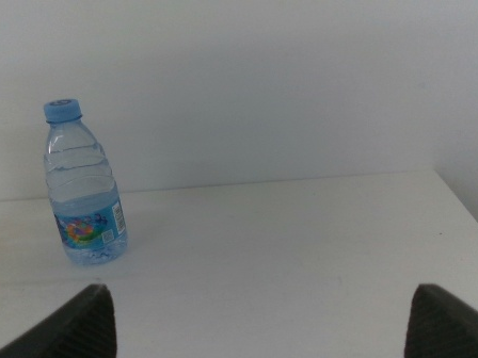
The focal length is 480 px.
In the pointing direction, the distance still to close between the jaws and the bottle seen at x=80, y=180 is 346 mm.
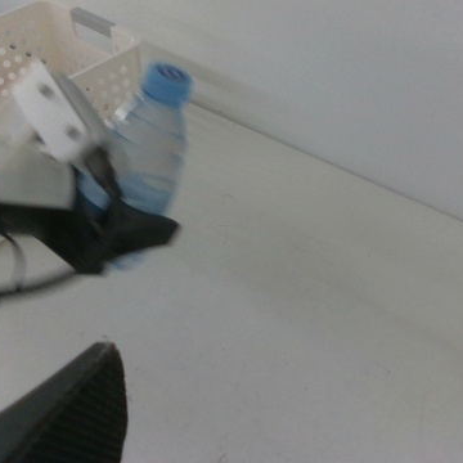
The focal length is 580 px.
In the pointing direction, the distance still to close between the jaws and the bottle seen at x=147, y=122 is 300 mm.
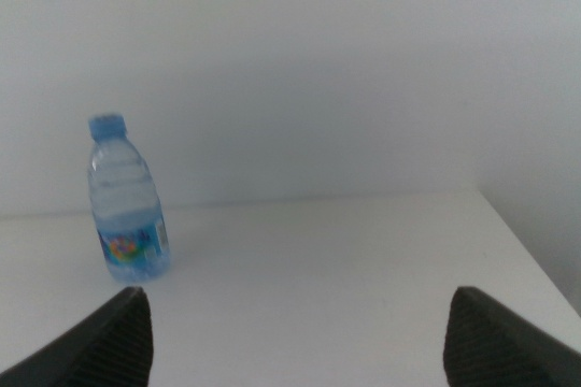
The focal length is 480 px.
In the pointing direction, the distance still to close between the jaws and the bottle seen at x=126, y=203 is 345 mm.
